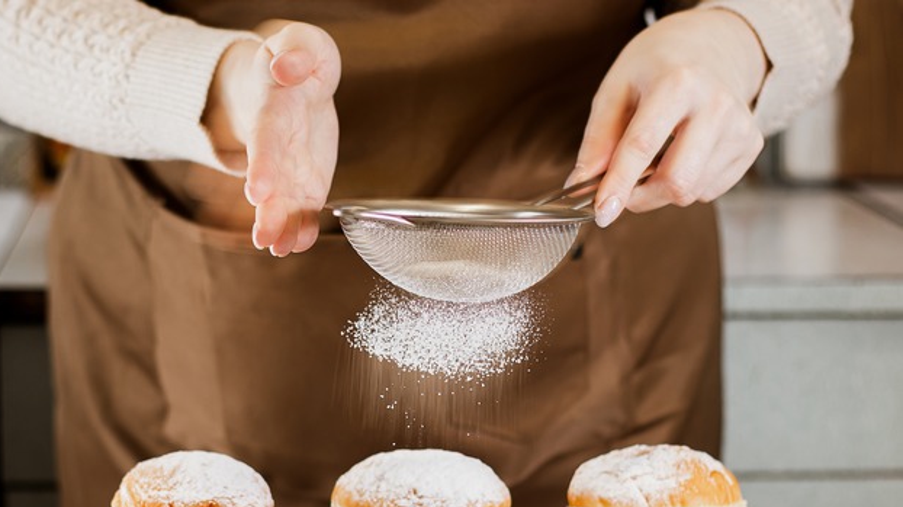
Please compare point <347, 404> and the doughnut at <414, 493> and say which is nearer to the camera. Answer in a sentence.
Checking point <347, 404> against the doughnut at <414, 493>, the one with less depth is the doughnut at <414, 493>.
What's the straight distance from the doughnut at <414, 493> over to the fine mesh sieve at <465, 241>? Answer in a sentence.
In the real scene, the doughnut at <414, 493> and the fine mesh sieve at <465, 241> are separated by 0.14 m, point to point.
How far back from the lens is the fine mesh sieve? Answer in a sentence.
The fine mesh sieve sits 1.22 m from the camera.
